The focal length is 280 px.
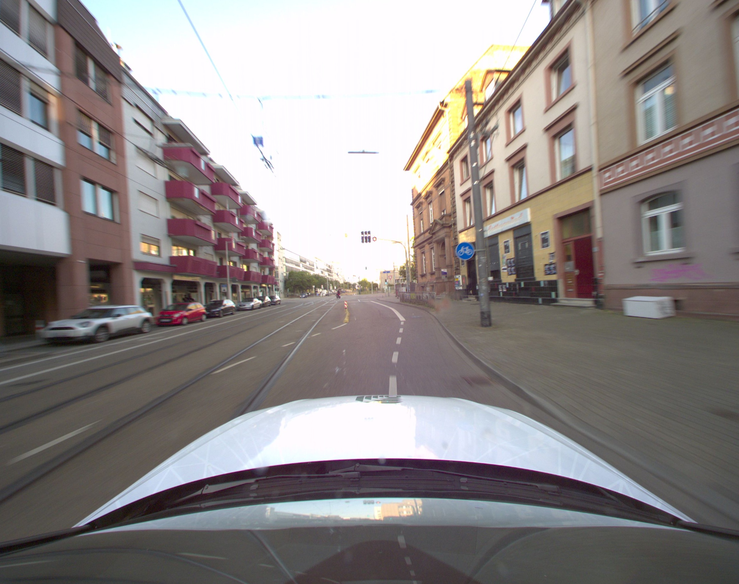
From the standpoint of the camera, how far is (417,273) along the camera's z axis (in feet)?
105

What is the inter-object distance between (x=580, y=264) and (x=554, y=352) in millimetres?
7397

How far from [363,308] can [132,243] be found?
629 inches

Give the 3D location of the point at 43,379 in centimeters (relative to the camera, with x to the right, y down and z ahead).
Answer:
(-725, 193, 605)

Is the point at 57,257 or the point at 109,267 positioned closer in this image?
the point at 57,257

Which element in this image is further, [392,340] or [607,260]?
[607,260]

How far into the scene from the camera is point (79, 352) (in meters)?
10.3

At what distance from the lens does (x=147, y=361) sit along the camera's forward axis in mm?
7153

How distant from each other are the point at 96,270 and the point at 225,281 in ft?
46.7

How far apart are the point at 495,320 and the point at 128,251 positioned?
67.3 feet

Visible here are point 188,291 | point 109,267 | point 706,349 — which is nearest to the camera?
point 706,349

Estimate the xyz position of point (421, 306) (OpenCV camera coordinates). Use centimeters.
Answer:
(352, 118, 2086)

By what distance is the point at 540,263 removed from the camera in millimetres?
12767

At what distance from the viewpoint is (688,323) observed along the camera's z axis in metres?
6.82

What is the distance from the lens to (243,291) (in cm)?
4748

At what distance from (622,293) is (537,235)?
456 cm

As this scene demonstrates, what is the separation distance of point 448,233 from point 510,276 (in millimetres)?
8319

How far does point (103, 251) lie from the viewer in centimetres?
1477

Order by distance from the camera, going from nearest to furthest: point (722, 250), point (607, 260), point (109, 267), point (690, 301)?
point (722, 250)
point (690, 301)
point (607, 260)
point (109, 267)

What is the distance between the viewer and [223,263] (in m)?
30.4

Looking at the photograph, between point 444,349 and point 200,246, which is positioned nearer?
point 444,349

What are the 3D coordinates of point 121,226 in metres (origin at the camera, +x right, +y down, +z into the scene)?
(-14.74, -3.65, 16.12)

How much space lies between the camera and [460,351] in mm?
6881
